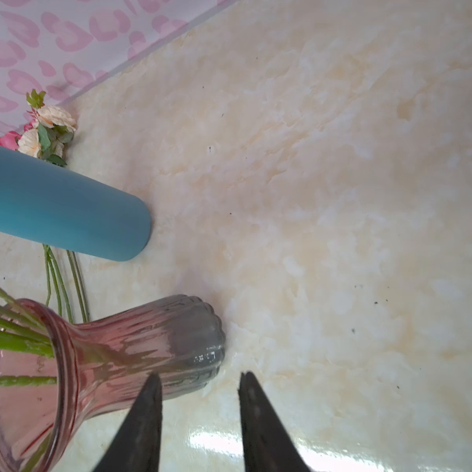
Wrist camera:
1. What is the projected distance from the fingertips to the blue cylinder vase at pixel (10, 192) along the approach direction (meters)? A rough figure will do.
0.17m
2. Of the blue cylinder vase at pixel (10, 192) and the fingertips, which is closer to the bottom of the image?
the fingertips
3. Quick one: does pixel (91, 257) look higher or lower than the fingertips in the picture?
higher
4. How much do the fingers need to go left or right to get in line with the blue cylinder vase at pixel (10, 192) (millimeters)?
168mm left
